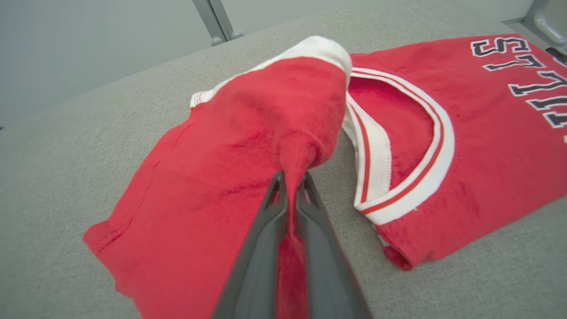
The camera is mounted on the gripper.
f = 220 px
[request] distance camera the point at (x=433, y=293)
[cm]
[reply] It's 13.4 cm away.
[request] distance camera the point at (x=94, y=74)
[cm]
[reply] It's 70.8 cm away.
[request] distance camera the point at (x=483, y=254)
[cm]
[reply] It's 13.6 cm away.
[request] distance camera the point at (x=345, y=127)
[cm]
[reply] It's 18.6 cm away.
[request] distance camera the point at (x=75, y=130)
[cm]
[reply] It's 31.1 cm away.
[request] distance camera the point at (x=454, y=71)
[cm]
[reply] It's 18.3 cm away.
